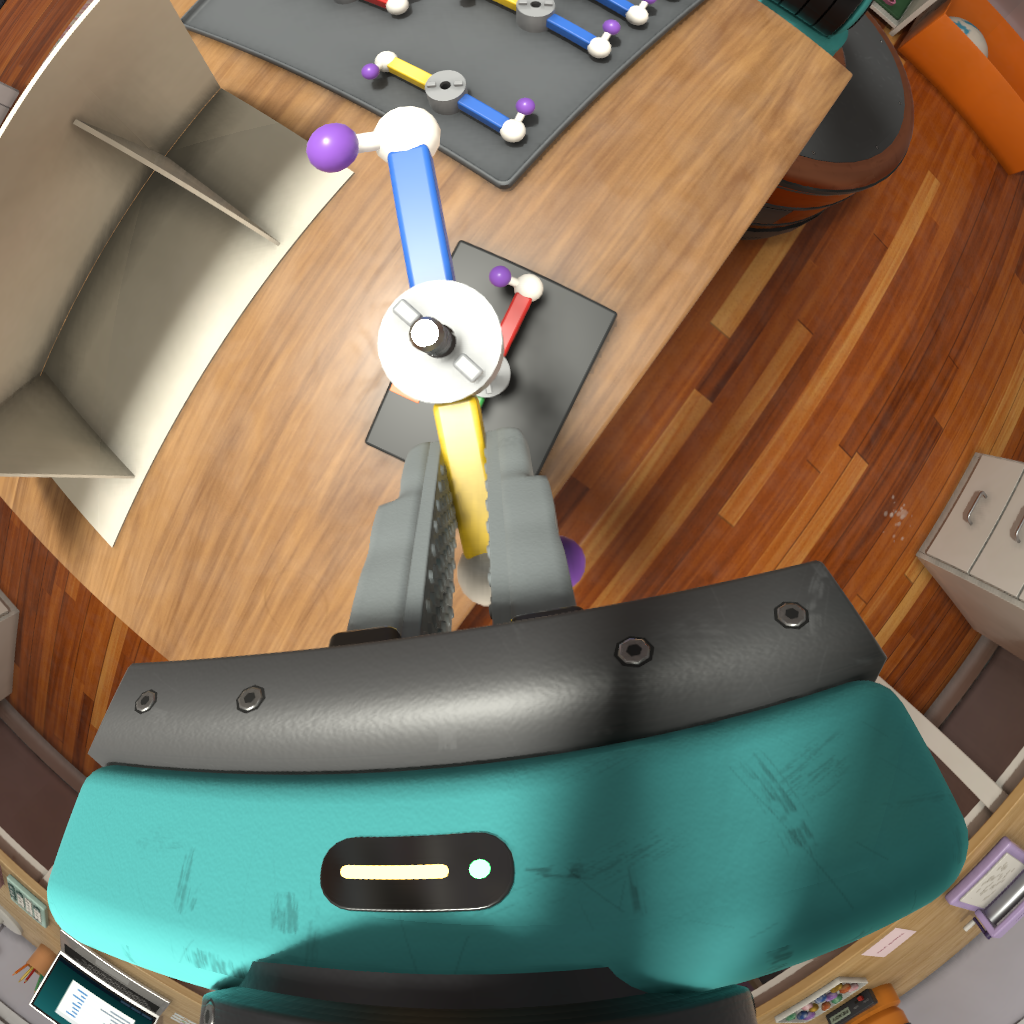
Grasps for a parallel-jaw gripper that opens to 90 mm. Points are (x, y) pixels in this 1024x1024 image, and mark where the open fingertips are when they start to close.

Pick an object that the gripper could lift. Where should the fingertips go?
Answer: [[431, 122], [467, 75]]

